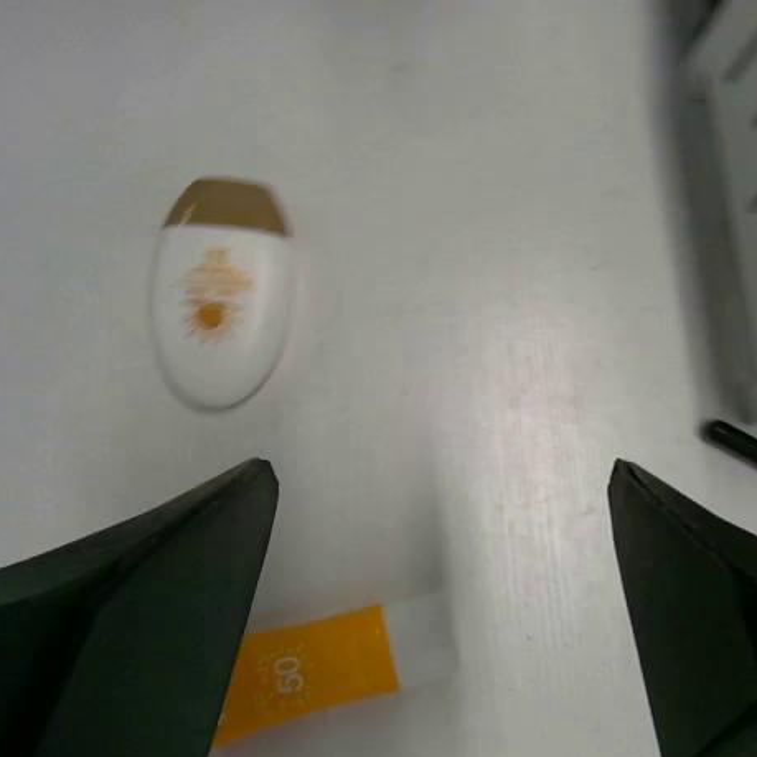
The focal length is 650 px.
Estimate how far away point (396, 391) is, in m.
0.297
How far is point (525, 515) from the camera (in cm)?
29.3
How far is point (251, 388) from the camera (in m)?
0.284
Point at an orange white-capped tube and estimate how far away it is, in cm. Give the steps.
Position in the image: (378, 650)
Edges: (313, 623), (339, 704)
Apparent size = sqrt((339 - 313)^2 + (704 - 623)^2) = 85 px
True size: about 3.4 cm
Distance from the camera = focal length * true size / apparent size = 650 * 3.4 / 85 = 26.0 cm
